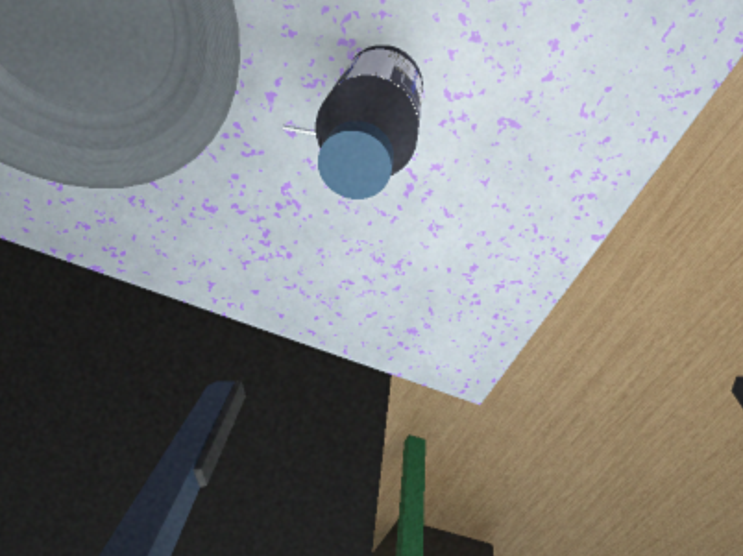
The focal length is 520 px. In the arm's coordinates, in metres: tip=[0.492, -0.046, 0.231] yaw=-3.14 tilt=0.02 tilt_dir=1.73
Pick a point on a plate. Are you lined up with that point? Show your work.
Plate: at (56, 36)
Spot straight below the gripper: (456, 89)
Offset right in the image ≈ -0.235 m
Offset up in the image ≈ 0.032 m
Image right, in the arm's axes = (cos(yaw), sin(yaw)) = (cos(-3.14), sin(-3.14)) = (-1.000, -0.002)
Image up, in the arm's axes = (-sin(yaw), cos(yaw)) = (0.002, -1.000)
Move = offset right × image right + offset up × image up = -0.235 × (-1.000, -0.002) + 0.032 × (0.002, -1.000) = (0.235, -0.032) m
Target = tip + move = (0.492, -0.046) + (0.235, -0.032) = (0.727, -0.078) m
Distance to move = √(0.235² + (-0.032)²) = 0.237 m
Lined up (within 0.02 m)? 0.237 ≥ 0.02, so no
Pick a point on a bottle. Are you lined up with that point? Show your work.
Bottle: at (370, 122)
Spot straight below the gripper: (456, 89)
Offset right in the image ≈ -0.040 m
Offset up in the image ≈ 0.016 m (measured parallel to the ground, though from here the point appears below the landing spot)
Image right, in the arm's axes = (cos(yaw), sin(yaw)) = (cos(-3.14), sin(-3.14)) = (-1.000, -0.002)
Image up, in the arm's axes = (-sin(yaw), cos(yaw)) = (0.002, -1.000)
Move = offset right × image right + offset up × image up = -0.040 × (-1.000, -0.002) + 0.016 × (0.002, -1.000) = (0.040, -0.016) m
Target = tip + move = (0.492, -0.046) + (0.040, -0.016) = (0.532, -0.062) m
Distance to move = √(0.040² + (-0.016)²) = 0.043 m
Lined up (within 0.02 m)? 0.043 ≥ 0.02, so no
